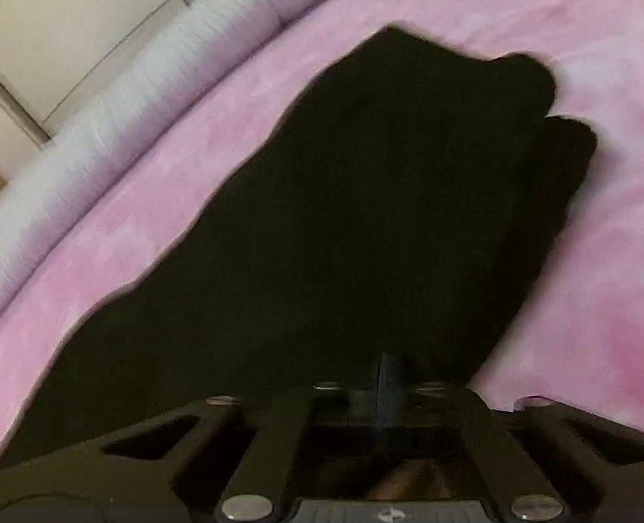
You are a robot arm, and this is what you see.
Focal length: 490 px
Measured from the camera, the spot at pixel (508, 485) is 6.0 centimetres away.
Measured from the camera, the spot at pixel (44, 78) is 173.7 centimetres away.
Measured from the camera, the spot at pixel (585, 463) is 6.2 centimetres away.
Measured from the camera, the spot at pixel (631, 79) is 19.7 centimetres away.
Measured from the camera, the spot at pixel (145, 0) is 171.7 centimetres away.
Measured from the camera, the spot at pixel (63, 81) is 176.3 centimetres away.
